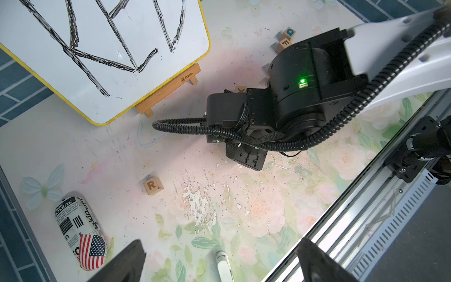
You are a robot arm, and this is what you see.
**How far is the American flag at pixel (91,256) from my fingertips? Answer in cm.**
39

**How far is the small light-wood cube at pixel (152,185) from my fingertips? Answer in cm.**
31

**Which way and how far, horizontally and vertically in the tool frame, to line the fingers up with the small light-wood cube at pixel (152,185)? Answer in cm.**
16 left, then 14 down

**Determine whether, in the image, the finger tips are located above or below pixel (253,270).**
above

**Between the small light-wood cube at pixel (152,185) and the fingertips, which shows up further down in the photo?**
the fingertips

